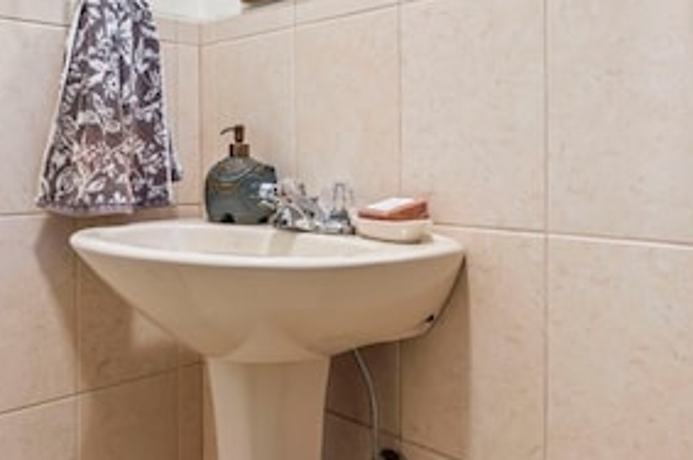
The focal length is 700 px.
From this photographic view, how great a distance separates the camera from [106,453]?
4.12 ft

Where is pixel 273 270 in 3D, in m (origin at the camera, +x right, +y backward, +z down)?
(-0.08, -0.77, 0.04)

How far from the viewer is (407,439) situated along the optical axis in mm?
1085

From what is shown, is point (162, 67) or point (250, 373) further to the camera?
point (162, 67)

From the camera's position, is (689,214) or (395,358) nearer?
(689,214)

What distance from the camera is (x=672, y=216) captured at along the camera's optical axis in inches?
32.4

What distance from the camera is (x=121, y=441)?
128 cm

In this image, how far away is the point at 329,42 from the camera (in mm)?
1135

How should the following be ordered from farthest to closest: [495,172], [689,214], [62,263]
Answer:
1. [62,263]
2. [495,172]
3. [689,214]

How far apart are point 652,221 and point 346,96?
1.61ft

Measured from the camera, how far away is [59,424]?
1182mm

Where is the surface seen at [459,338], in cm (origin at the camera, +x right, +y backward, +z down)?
(15, -101, 15)

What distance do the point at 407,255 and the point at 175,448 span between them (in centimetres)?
78

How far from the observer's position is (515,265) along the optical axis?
947mm

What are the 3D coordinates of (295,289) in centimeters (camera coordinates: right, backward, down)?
(-6, -79, 6)

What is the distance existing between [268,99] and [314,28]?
160 millimetres

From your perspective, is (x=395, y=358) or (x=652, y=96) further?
(x=395, y=358)

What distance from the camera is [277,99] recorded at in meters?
1.22

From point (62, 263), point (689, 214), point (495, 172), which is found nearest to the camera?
point (689, 214)

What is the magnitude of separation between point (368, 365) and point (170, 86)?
25.3 inches

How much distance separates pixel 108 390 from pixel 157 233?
1.13ft

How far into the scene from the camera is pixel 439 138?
1006 millimetres

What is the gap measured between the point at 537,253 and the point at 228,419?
19.0 inches
